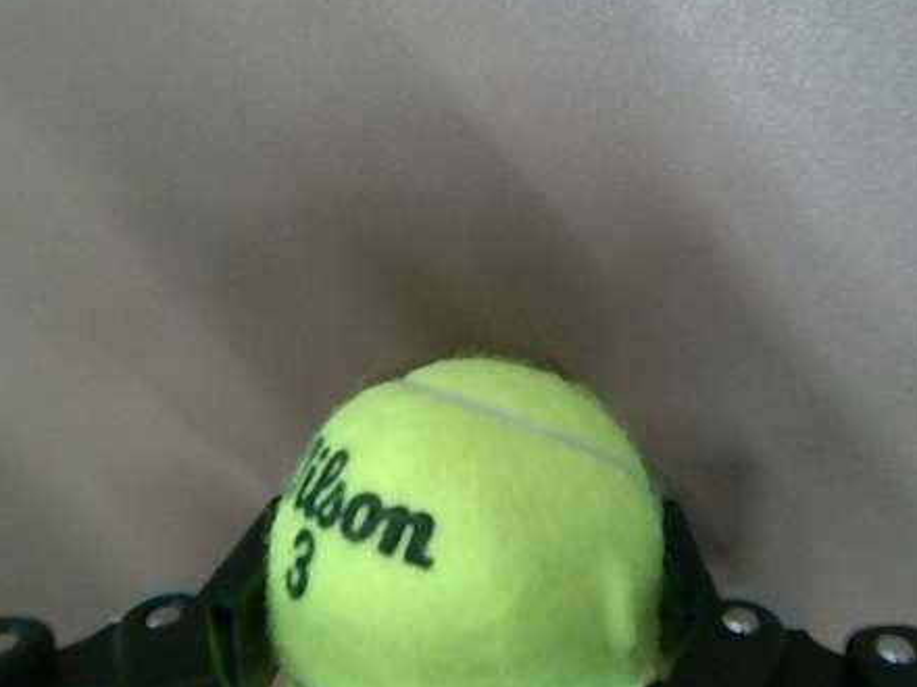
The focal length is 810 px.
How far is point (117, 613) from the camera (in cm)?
18.0
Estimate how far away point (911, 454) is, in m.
0.156
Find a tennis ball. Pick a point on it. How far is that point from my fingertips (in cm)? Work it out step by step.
Where the fingertips would meet: pixel (481, 538), depth ≈ 16.4 cm
Tennis ball: pixel (467, 554), depth ≈ 11.6 cm
Forward = object depth - fingertip depth = 11.6 - 16.4 = -4.8 cm
Right of the fingertips ≈ 0.1 cm
Down from the fingertips ≈ -1.5 cm
Total distance = √(forward² + right² + down²) = √((-4.8)² + 0.1² + (-1.5)²) = 5.0 cm
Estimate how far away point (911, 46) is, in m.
0.141
